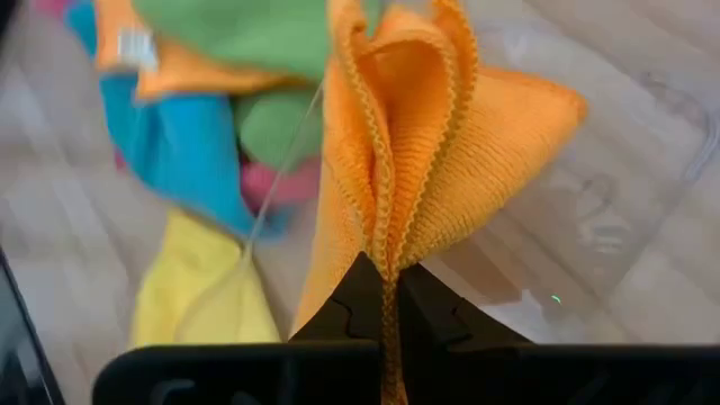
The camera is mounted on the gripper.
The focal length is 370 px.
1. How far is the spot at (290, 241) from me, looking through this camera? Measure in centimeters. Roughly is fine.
28 cm
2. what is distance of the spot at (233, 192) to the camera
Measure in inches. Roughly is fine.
9 in
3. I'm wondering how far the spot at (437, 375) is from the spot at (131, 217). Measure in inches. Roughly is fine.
15 in
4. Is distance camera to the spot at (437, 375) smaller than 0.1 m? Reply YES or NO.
YES
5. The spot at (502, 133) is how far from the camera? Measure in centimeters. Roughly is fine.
11 cm
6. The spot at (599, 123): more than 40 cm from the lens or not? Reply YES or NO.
NO
